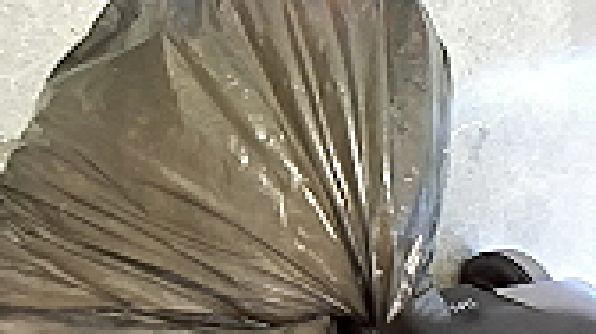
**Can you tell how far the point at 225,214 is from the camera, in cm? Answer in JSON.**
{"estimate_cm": 13}

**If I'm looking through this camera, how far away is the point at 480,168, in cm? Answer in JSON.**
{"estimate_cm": 66}

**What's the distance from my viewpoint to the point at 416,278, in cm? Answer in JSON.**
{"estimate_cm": 13}

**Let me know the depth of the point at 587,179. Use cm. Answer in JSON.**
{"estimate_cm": 83}

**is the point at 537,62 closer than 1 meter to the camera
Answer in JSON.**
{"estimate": true}

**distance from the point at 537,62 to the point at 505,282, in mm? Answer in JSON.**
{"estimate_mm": 506}

